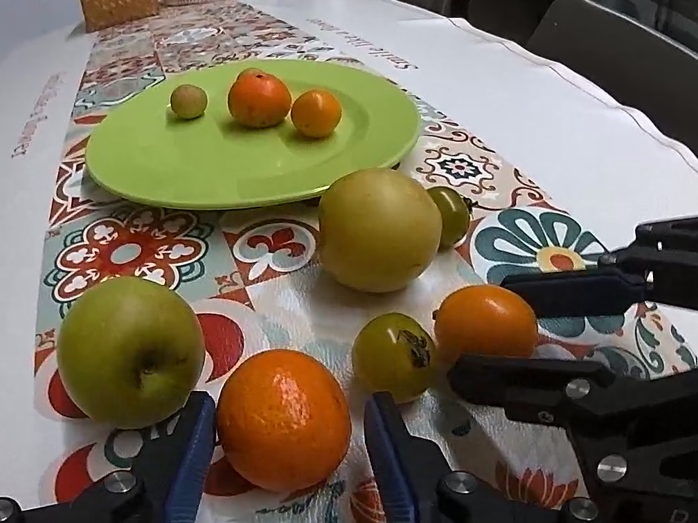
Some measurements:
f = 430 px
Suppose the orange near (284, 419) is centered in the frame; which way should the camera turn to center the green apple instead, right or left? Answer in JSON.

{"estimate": "left"}

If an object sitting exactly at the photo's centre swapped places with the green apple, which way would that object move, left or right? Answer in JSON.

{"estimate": "left"}

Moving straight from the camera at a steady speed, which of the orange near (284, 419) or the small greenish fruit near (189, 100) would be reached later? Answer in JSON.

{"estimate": "the small greenish fruit"}

